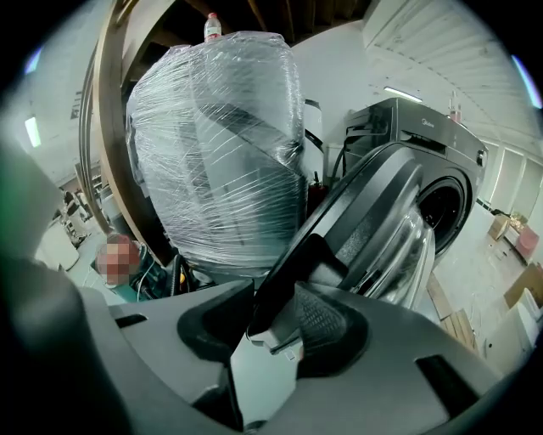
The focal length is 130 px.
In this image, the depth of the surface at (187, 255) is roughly 21.8 in.
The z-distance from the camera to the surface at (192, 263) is 23.1 in.
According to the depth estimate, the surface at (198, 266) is 23.0 in from the camera.
